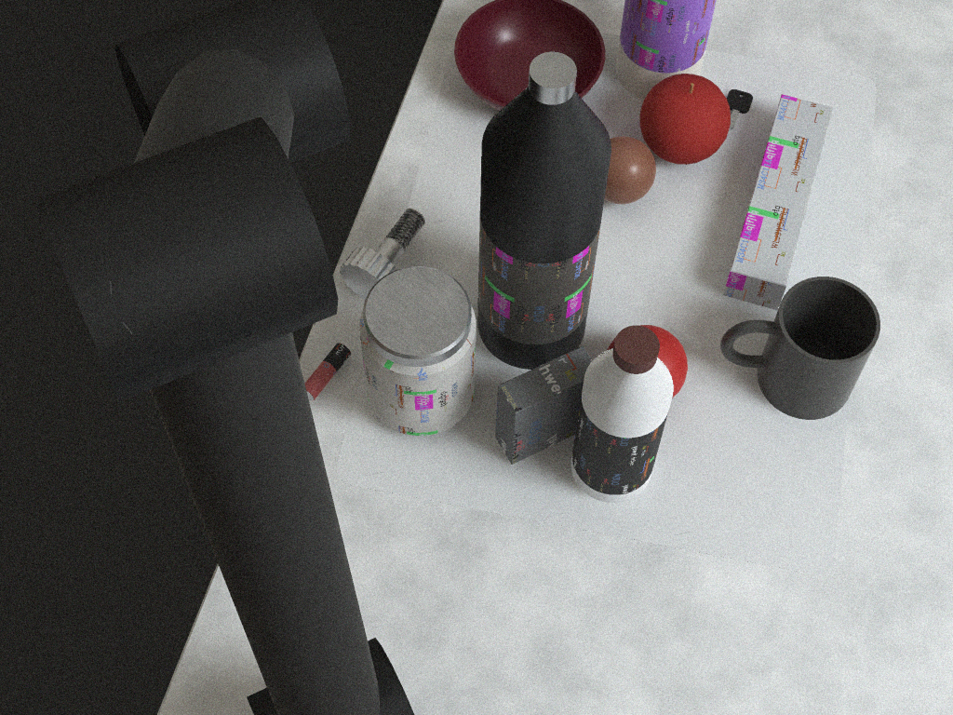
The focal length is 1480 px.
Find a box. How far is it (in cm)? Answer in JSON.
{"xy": [779, 203], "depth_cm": 121.6}
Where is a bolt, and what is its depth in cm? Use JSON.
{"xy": [384, 256], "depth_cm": 119.2}
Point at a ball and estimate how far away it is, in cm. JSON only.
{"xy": [629, 170], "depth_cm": 121.5}
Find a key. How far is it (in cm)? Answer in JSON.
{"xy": [738, 104], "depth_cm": 131.1}
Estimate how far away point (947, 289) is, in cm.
122.2
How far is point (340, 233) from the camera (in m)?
1.992
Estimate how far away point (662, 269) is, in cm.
122.8
